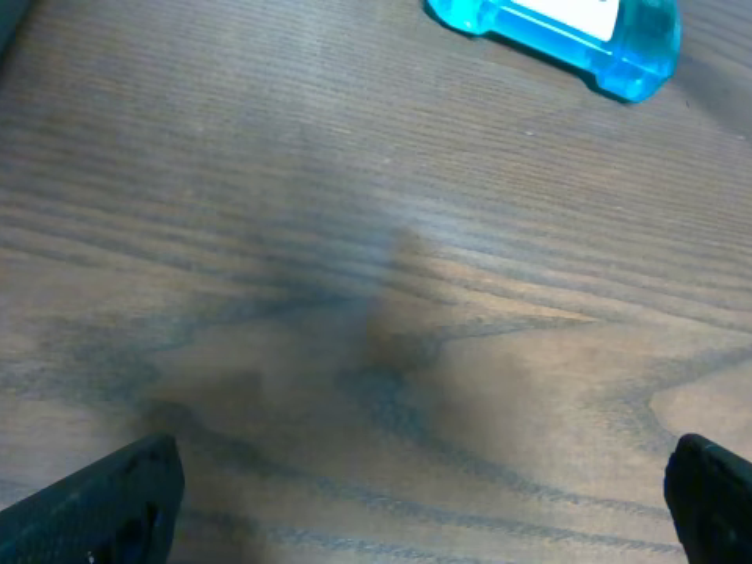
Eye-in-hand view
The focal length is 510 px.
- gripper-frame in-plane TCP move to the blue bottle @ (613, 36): 3.8 inches to the right, 2.8 inches up.
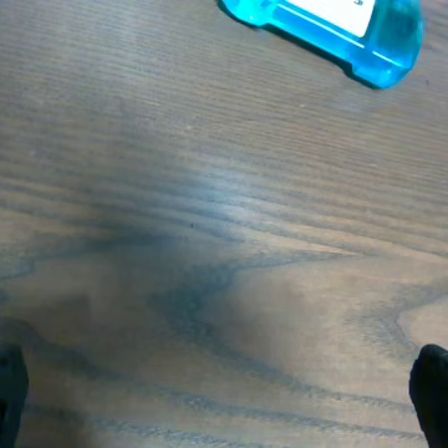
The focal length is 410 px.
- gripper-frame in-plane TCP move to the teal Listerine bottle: 3.7 inches to the right, 2.8 inches up.
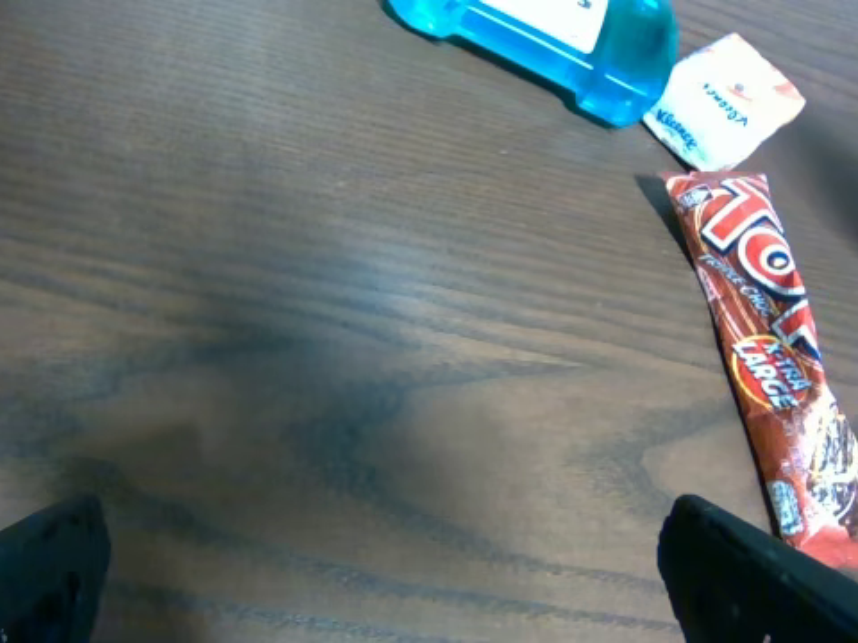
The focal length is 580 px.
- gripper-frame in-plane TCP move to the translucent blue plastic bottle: 3.8 inches to the right, 2.8 inches up.
